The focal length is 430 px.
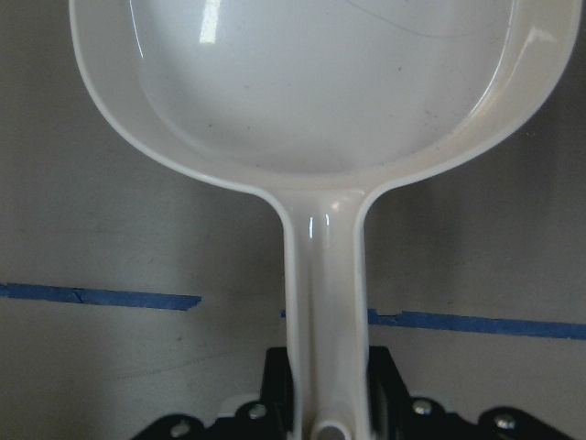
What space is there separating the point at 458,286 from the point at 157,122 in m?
0.20

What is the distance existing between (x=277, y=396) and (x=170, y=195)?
0.560ft

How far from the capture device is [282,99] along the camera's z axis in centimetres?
23.3

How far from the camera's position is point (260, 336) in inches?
10.71

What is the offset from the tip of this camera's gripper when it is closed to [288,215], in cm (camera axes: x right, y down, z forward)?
(-1.4, -5.9, 1.0)

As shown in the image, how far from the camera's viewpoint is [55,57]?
25.7cm

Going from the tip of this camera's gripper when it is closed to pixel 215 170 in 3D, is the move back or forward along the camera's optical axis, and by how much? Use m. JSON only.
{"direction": "forward", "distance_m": 0.034}

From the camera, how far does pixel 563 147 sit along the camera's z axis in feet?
0.81

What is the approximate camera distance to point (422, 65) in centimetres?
22.8

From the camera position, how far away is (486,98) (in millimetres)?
213

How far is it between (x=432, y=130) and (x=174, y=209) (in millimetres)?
158

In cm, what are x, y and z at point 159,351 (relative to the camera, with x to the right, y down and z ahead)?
(-8.8, 8.5, 27.7)

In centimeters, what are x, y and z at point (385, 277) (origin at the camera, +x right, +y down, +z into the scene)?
(5.6, 3.5, 26.3)

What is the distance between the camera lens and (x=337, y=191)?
0.17 meters

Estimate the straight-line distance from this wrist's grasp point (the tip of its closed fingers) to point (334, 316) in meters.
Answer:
0.02

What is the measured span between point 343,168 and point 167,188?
111 mm

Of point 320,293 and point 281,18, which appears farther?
point 281,18

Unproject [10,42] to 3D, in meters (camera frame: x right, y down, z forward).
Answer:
(-0.174, -0.108, 0.258)

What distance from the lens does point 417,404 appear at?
11.3cm

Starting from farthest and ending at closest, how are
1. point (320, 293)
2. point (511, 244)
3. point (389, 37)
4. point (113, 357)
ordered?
point (113, 357) > point (511, 244) > point (389, 37) > point (320, 293)

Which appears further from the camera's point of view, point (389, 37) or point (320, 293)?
point (389, 37)

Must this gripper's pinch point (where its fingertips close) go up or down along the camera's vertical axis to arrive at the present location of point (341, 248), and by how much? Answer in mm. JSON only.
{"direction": "up", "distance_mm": 46}

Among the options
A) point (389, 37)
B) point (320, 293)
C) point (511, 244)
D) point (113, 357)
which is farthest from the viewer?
point (113, 357)

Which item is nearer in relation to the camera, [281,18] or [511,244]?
[281,18]

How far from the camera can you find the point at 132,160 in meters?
0.26

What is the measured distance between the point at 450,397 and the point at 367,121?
0.590 feet

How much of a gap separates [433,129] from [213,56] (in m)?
0.12
